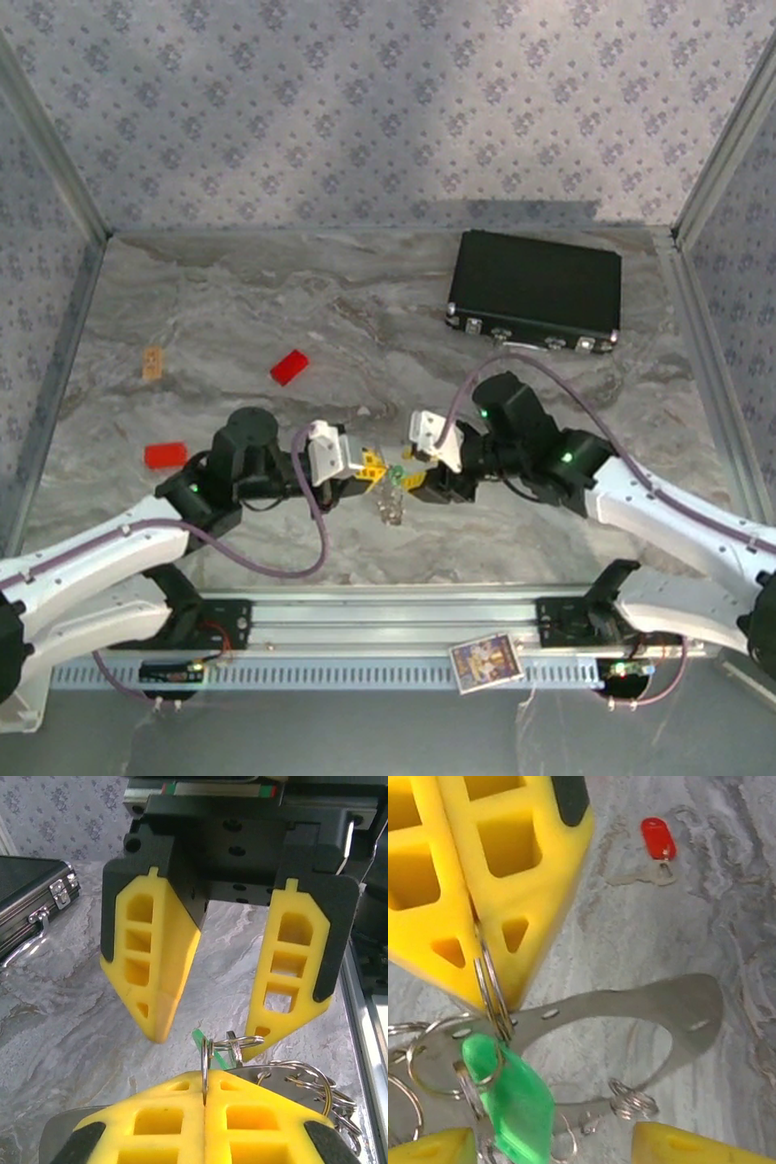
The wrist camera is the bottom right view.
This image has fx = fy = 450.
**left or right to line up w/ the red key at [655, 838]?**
Right.

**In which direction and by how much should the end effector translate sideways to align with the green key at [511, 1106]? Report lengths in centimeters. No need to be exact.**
That's 1 centimeter left.

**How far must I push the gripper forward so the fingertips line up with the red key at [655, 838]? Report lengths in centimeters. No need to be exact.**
Still 30 centimeters.

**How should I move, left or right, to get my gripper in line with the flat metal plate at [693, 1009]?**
Right!

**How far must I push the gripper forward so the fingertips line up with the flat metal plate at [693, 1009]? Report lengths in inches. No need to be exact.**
Close to 7 inches.

